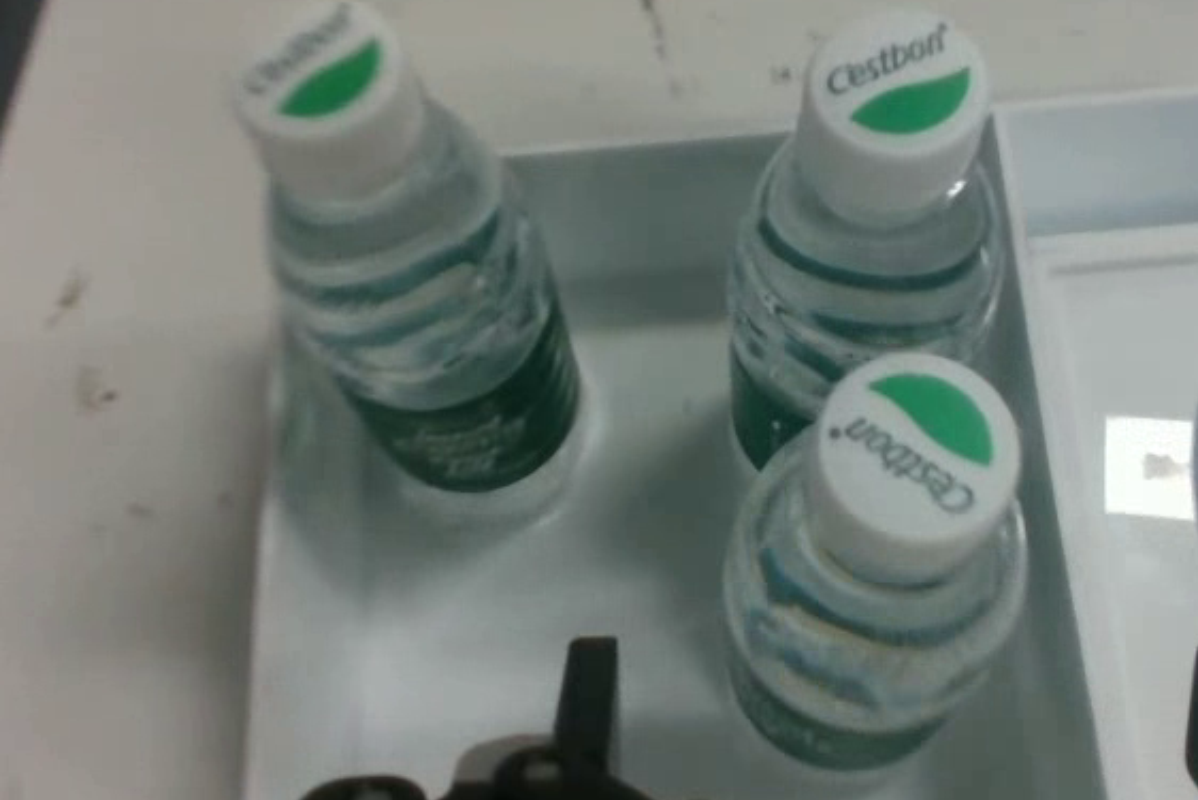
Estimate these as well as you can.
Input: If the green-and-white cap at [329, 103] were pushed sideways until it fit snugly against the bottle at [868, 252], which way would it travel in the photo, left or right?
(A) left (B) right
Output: B
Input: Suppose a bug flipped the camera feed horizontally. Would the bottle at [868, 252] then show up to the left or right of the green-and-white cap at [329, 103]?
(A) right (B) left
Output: B
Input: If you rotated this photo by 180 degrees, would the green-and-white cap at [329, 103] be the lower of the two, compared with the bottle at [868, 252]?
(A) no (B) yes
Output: B
